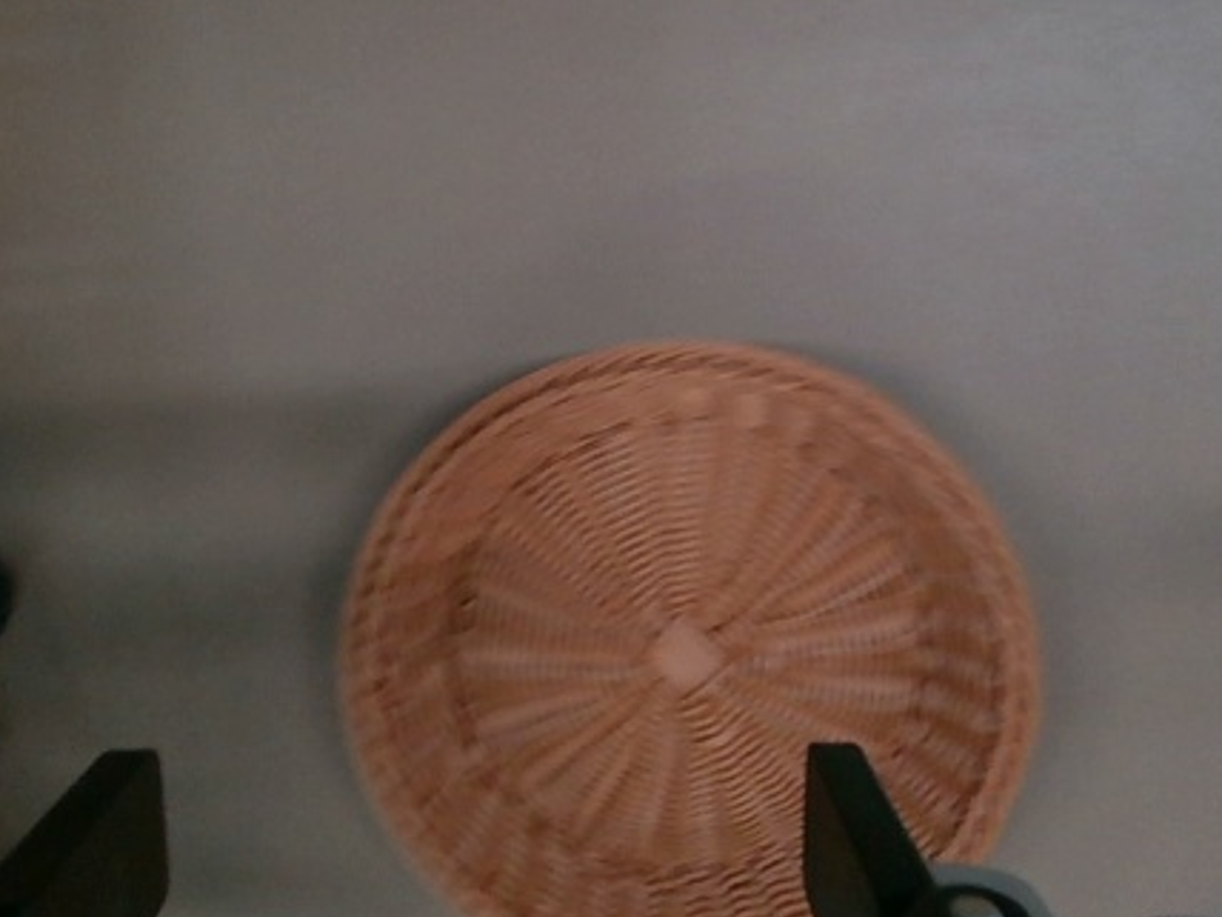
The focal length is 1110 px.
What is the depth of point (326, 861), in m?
0.555
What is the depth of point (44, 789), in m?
0.559
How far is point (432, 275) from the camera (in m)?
0.506
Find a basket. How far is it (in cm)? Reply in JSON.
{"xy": [683, 564], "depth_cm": 50.7}
